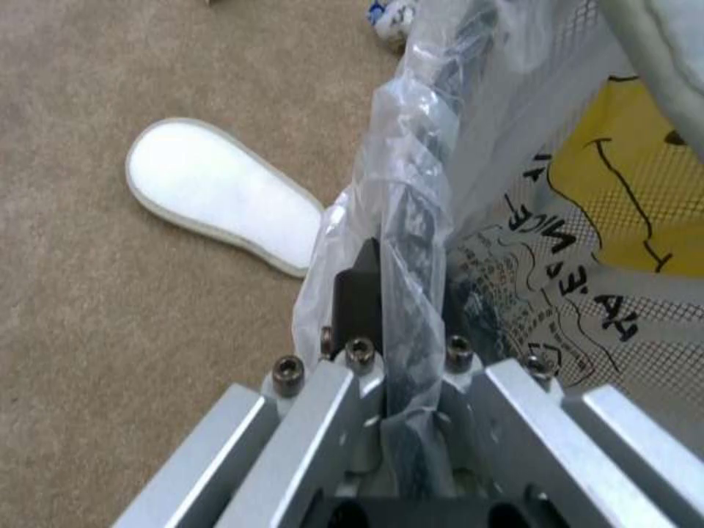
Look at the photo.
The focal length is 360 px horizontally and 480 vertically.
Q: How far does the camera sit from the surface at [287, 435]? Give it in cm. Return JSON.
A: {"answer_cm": 7.3}
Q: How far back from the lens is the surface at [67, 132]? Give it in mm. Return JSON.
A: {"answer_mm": 450}
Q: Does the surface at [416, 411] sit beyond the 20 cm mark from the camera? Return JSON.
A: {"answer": false}
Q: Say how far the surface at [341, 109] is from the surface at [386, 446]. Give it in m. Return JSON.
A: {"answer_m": 0.496}
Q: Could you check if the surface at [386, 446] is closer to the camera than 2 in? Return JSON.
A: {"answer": false}
